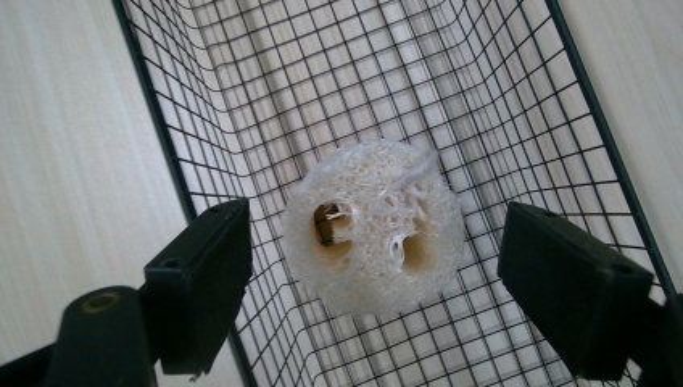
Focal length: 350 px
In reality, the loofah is 6.0 cm wide.
